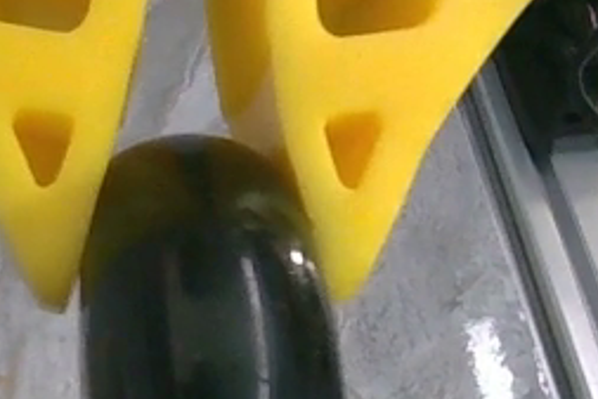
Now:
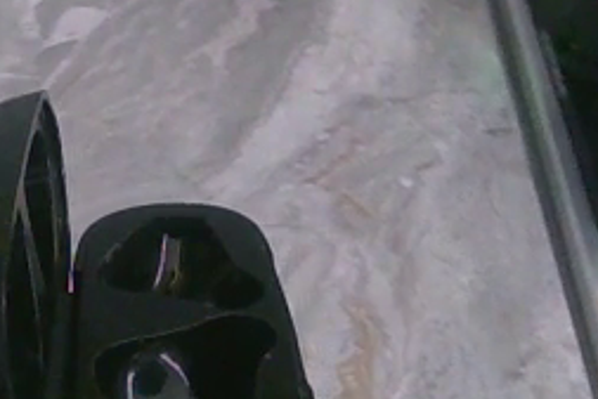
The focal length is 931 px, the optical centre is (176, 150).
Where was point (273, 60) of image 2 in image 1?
[190, 19]
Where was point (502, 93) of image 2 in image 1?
hidden
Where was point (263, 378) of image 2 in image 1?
on the gripper
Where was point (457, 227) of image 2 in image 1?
hidden
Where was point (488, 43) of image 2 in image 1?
out of view
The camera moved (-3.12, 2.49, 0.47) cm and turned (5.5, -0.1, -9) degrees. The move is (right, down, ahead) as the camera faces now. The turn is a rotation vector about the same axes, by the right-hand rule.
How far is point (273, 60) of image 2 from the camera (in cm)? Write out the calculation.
Match in image 1: (190, 19)
Lens distortion: small
With the camera's turn undone = (190, 19) rotated by (-5.5, 0.1, 9) degrees = (205, 113)
Shift in x = 205 - 273 = -68 px
Pixels from centre = 205 - 176 = 29 px
Depth = (focal length · move right - pixels from centre · move ahead) / shift = (931 · (-3.12) - 29 · 0.47) / (-68) = (-2904.72 - 13.63) / (-68) = -2918.35 / (-68) = 42.9 cm
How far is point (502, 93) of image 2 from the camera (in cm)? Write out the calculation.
Match in image 1: hidden, so can't triangulate
Estimated depth ≈ 42.8 cm
